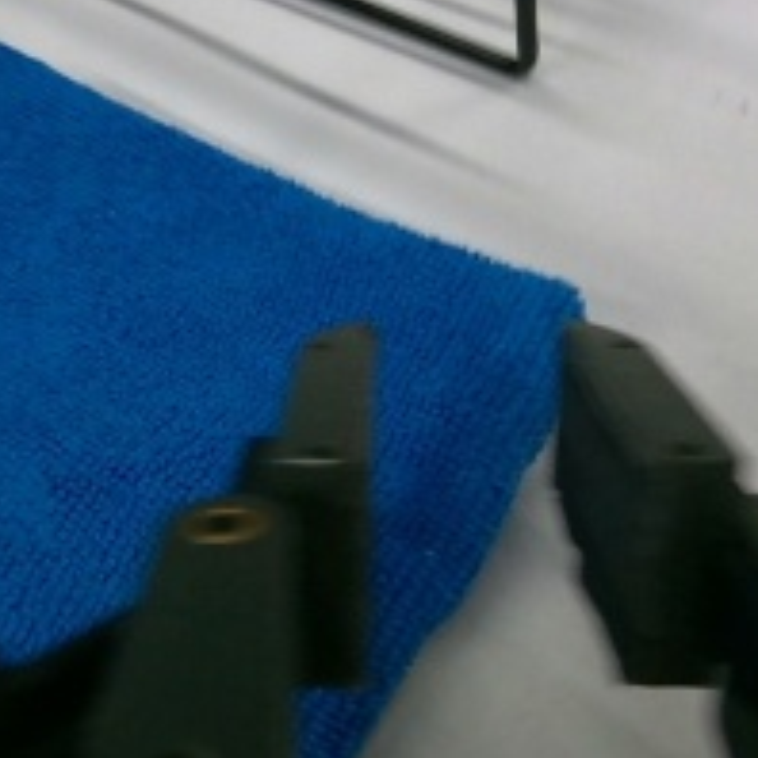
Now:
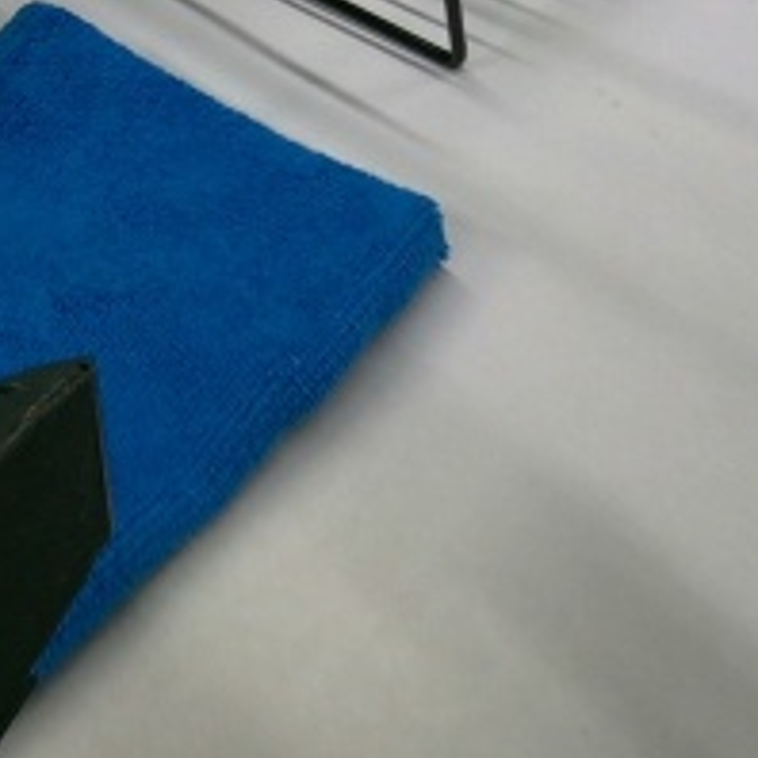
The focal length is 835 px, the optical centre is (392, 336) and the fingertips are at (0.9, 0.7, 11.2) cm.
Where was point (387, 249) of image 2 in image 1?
[526, 365]
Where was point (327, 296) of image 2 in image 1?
[452, 446]
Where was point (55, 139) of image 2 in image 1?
[12, 224]
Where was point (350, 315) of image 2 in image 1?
[493, 474]
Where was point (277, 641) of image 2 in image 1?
out of view
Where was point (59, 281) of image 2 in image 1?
[54, 450]
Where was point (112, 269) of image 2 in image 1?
[128, 423]
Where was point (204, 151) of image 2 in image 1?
[223, 227]
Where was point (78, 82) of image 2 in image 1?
[32, 142]
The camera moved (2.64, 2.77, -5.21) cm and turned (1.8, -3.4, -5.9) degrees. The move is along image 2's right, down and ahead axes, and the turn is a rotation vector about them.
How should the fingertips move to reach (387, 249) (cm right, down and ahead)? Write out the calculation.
Match in image 1: (526, 365)
Lens distortion: small
With the camera's turn undone = (526, 365) rotated by (-1.8, 3.4, 5.9) degrees = (572, 408)
Parallax in x = 572 - 387 = 185 px
Pixels from centre = 572 - 392 = 180 px
Depth = (focal length * move right - pixels from centre * move ahead) / parallax = (835 * 2.64 - 180 * (-5.21)) / 185 = (2204.4 - (-937.8)) / 185 = 3142.2 / 185 = 17.0 cm
Right of the camera = (x - centre x) * depth / focal length = (387 - 392) * 17.0 / 835 = -0.1 cm
Down from the camera = (y - centre y) * depth / focal length = (249 - 336) * 17.0 / 835 = -1.8 cm
Offset = (right, down, depth) - fingertips = (-0.1, -1.8, 17.0) - (0.9, 0.7, 11.2) = (-1.0, -2.5, 5.8) cm
Between the fingers? no
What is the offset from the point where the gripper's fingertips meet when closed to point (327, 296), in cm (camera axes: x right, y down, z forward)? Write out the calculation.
Match in image 1: (452, 446)
Lens distortion: small
With the camera's turn undone = (452, 446) rotated by (-1.8, 3.4, 5.9) degrees = (489, 482)
Parallax in y = 482 - 296 = 186 px
Pixels from centre = 482 - 336 = 146 px
Depth = (focal length * move down - pixels from centre * move ahead) / parallax = (835 * 2.77 - 146 * (-5.21)) / 186 = (2312.95 - (-760.66)) / 186 = 3073.61 / 186 = 16.5 cm
Right of the camera = (x - centre x) * depth / focal length = (327 - 392) * 16.5 / 835 = -1.3 cm
Down from the camera = (y - centre y) * depth / focal length = (296 - 336) * 16.5 / 835 = -0.8 cm
Offset = (right, down, depth) - fingertips = (-1.3, -0.8, 16.5) - (0.9, 0.7, 11.2) = (-2.2, -1.5, 5.3) cm
Between the fingers? no
